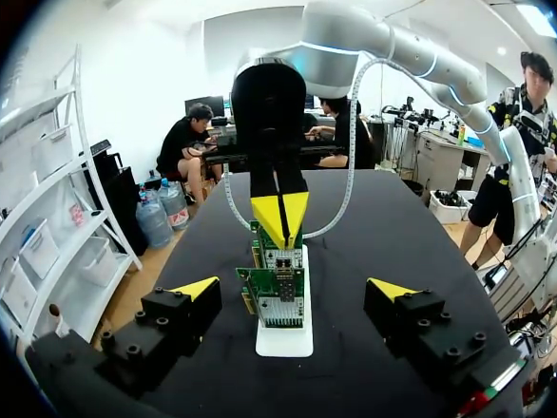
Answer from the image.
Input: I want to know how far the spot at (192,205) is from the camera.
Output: I'd estimate 213 cm.
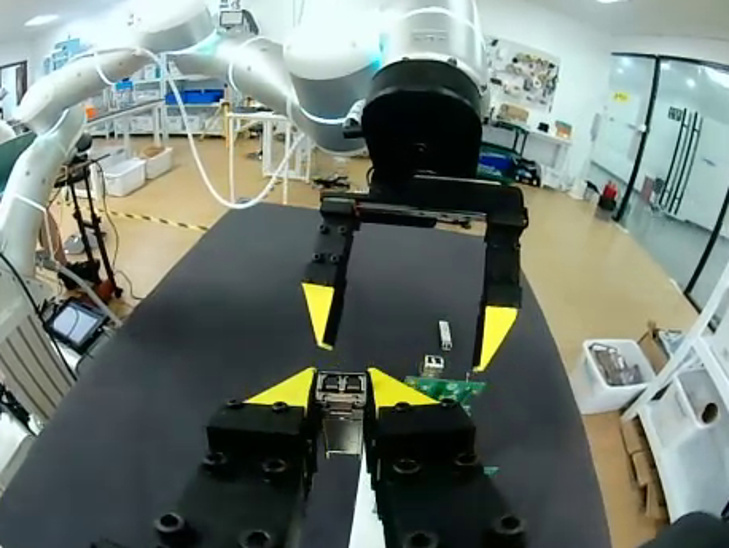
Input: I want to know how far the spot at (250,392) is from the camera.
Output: I'd estimate 37 cm.
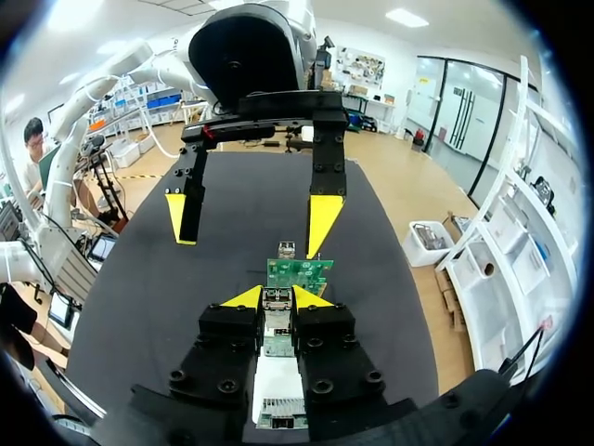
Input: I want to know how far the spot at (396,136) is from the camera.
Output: I'd estimate 359 cm.
